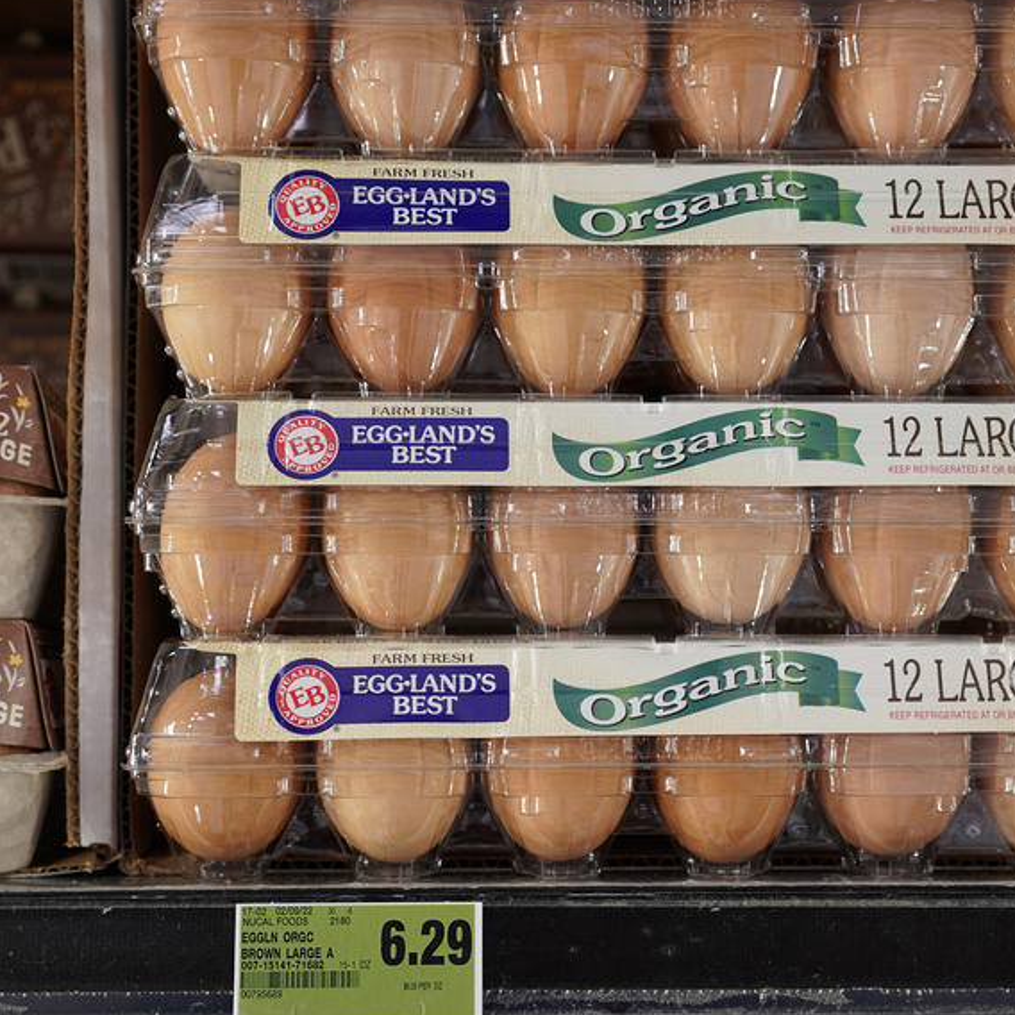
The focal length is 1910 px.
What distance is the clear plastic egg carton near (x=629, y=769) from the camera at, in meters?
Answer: roughly 0.548 m
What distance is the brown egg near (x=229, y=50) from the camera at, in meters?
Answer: roughly 0.557 m
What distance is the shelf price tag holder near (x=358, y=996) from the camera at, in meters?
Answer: roughly 0.525 m
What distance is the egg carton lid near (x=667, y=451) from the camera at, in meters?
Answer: roughly 0.552 m
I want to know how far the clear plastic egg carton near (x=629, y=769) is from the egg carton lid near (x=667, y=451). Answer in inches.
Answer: roughly 3.6 in
